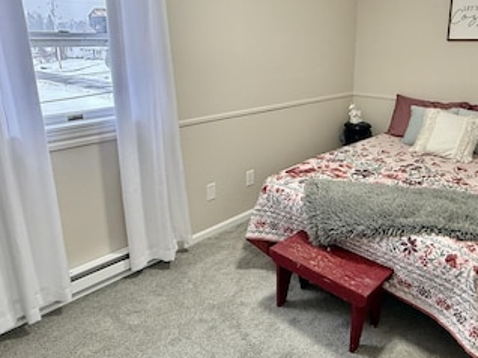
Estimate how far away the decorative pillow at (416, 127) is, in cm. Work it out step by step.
Opposite edges: (419, 106), (409, 145)
Real size ≈ 35.0 cm
Size in pixels = √((419 − 409)² + (145 − 106)²) = 40 px
Focal length ≈ 380 px
Distance from the camera = focal length × real size ÷ size in pixels = 380 × 35.0 ÷ 40 = 332.5 cm
